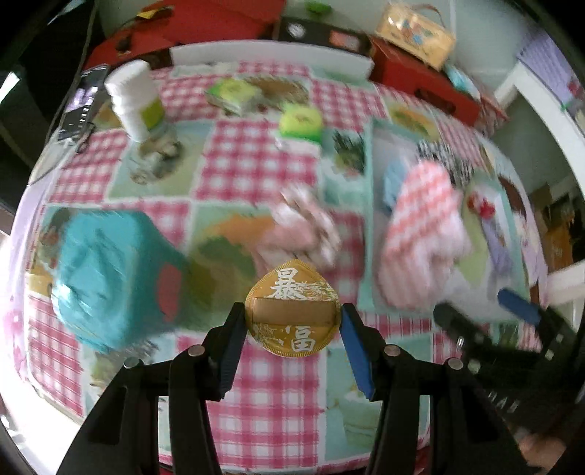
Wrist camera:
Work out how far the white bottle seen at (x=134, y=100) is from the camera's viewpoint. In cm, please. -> It's about 15.2 cm away.
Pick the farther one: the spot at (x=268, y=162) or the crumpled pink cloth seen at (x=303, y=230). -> The spot at (x=268, y=162), I'd say.
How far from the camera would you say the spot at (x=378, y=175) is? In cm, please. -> Depth: 23.3 cm.
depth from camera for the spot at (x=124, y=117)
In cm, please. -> Depth: 16.5 cm.
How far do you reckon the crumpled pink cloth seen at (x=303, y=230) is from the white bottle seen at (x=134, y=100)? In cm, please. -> It's about 22.7 cm.
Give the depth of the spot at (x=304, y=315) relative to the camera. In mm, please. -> It's about 105 mm away.
